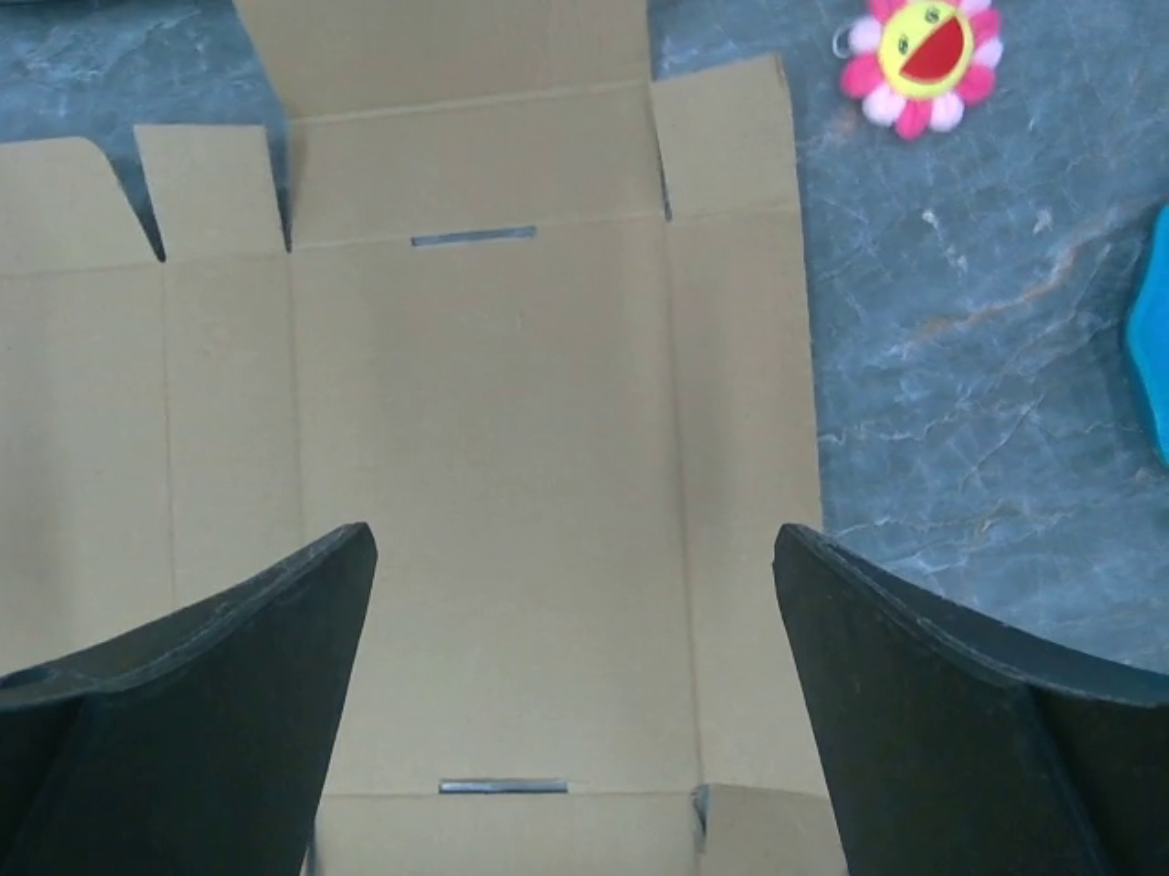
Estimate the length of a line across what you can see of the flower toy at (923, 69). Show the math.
Physical size ≈ 6.3 cm
Edge pixels: (844, 69), (994, 69)
Size in pixels = 994 − 844 = 150 px
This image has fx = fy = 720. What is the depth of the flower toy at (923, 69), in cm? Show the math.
Depth = focal length × physical size / size in pixels = 720 × 6.3 / 150 = 30.2 cm
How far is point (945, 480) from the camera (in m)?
0.310
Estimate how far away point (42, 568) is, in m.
0.353
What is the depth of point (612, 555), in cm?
32.3
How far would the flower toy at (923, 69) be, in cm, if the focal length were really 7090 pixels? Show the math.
Depth = focal length × physical size / size in pixels = 7090 × 6.3 / 150 = 297.8 cm
